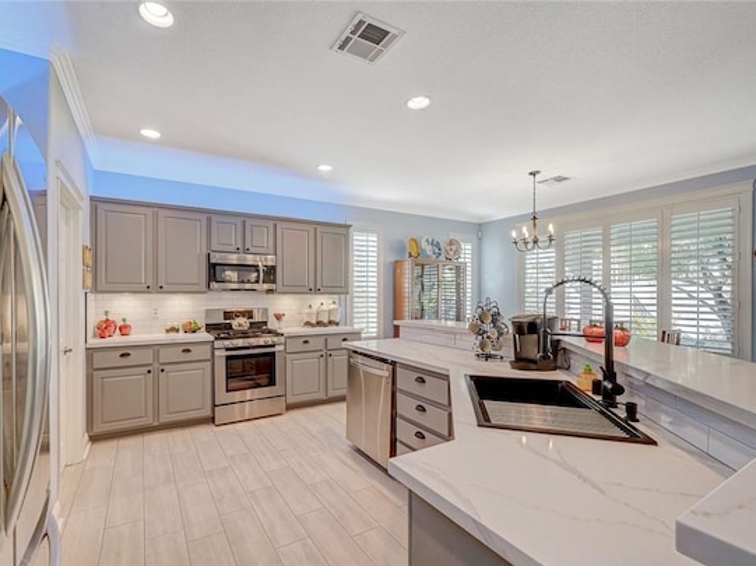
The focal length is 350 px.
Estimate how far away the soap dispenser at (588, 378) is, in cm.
166.6
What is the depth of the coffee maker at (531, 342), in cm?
209.0
